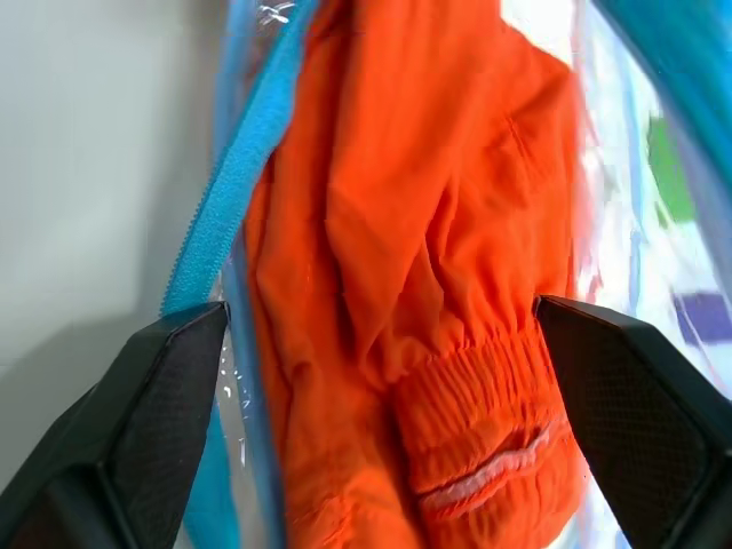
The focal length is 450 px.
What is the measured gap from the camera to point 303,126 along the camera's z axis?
4.29 inches

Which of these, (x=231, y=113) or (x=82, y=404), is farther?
(x=231, y=113)

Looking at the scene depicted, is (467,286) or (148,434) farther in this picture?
(467,286)

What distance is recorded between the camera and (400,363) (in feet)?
0.365

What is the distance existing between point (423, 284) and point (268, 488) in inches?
2.37

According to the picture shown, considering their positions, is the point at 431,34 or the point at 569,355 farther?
the point at 431,34

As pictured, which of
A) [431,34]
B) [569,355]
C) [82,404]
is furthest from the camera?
[431,34]

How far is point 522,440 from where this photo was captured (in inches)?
4.59

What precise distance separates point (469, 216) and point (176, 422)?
9.0 cm

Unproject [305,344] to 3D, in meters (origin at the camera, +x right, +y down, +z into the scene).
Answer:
(-0.012, 0.016, 0.103)

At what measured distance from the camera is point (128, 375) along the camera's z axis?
0.065 m

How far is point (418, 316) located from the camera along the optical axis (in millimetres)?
114

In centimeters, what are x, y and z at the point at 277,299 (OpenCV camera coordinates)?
(-1.9, 0.6, 10.1)

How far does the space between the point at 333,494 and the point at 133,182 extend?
0.089m

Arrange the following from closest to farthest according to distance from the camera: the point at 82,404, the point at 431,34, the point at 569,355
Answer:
the point at 82,404 < the point at 569,355 < the point at 431,34

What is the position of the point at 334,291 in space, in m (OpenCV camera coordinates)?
(-0.006, 0.004, 0.109)

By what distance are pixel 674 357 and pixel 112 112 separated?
0.427 ft

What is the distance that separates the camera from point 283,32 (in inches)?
4.09

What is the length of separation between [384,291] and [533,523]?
0.073m

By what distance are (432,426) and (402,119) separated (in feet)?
0.255

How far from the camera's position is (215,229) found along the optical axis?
0.095 meters

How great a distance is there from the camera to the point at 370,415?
10.9 centimetres

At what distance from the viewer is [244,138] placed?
0.099 m
